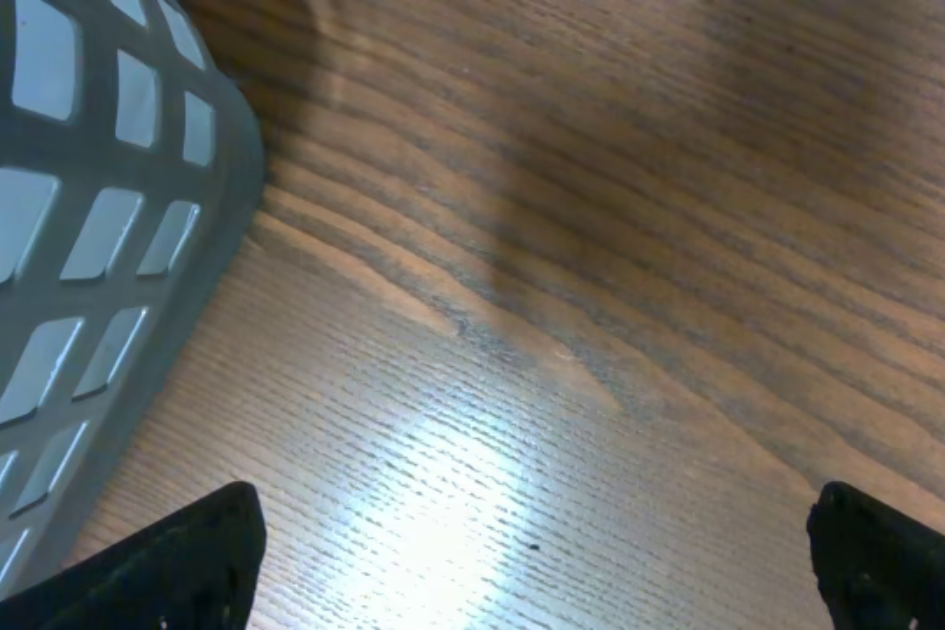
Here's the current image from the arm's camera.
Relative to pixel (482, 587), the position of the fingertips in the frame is higher.
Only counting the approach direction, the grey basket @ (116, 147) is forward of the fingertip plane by 2 inches.
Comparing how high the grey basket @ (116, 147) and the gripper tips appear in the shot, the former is higher.
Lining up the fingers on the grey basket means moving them 3 inches left and 2 inches up.
